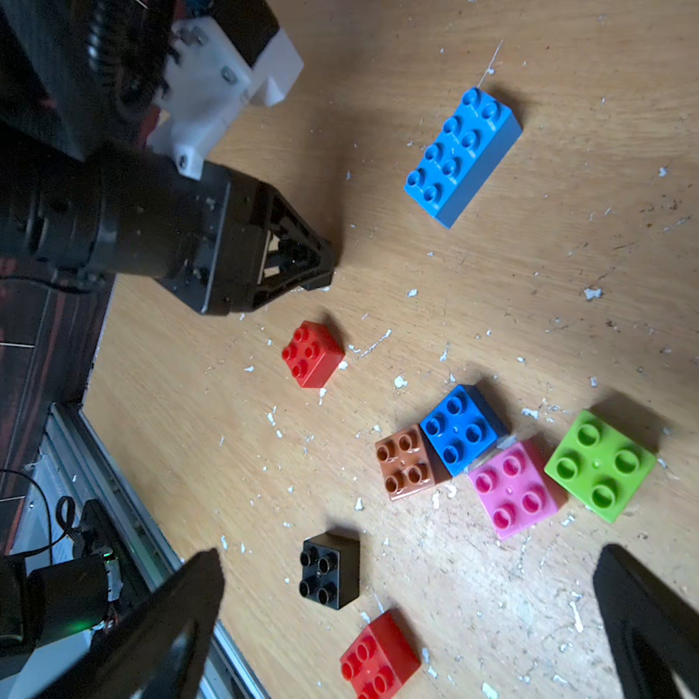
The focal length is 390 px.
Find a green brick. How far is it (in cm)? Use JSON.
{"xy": [599, 464], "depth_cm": 16.1}
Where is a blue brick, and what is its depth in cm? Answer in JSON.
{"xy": [482, 129], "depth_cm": 21.0}
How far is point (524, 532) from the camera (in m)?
0.193
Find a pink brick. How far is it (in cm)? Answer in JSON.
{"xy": [509, 484], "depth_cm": 18.1}
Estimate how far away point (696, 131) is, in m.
0.170
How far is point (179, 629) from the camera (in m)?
0.080
